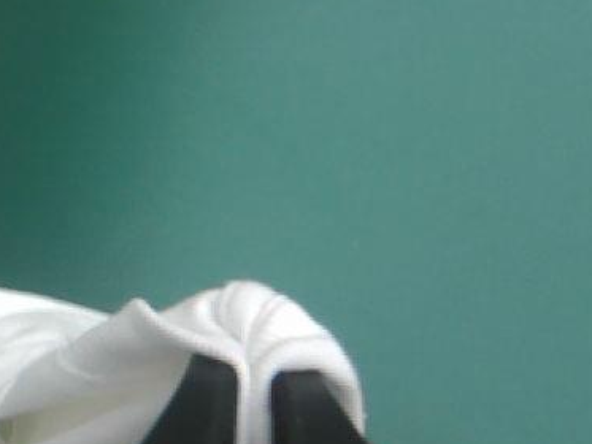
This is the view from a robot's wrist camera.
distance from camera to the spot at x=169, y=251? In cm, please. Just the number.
40.9
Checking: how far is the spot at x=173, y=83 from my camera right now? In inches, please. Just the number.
17.4
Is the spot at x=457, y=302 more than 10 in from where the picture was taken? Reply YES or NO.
YES
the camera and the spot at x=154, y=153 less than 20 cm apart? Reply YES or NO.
NO
